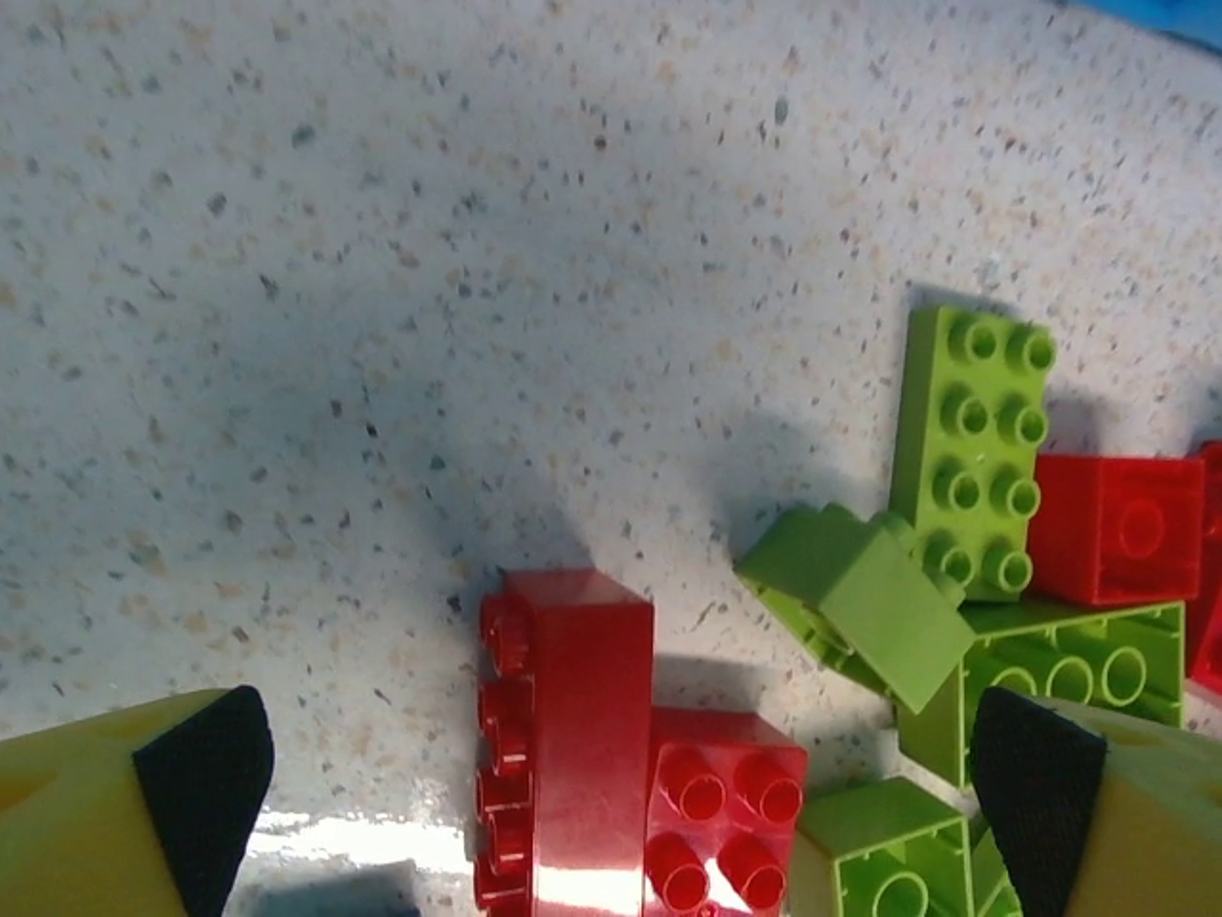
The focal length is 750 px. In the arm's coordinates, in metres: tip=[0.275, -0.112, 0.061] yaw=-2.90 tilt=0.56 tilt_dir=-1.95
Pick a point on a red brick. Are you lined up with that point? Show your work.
Red brick: pixel (568, 738)
Where the gripper would land: (566, 670)
Error right in the picture ~ 0.000 m
Error up in the picture ~ -0.011 m
Picture right, in the arm's axes = (cos(yaw), sin(yaw)) = (cos(-2.90), sin(-2.90)) = (-0.971, -0.239)
Picture up, in the arm's axes = (-sin(yaw), cos(yaw)) = (0.239, -0.971)
Move = error right * picture right + error up * picture up = 0.000 * (-0.971, -0.239) + (-0.011) * (0.239, -0.971) = (-0.003, 0.011) m
New position = tip + move = (0.275, -0.112) + (-0.003, 0.011) = (0.272, -0.101) m
Length of the move = sqrt((-0.003)**2 + 0.011**2) = 0.011 m
Lined up (within 0.02 m)? 0.011 < 0.02, so yes
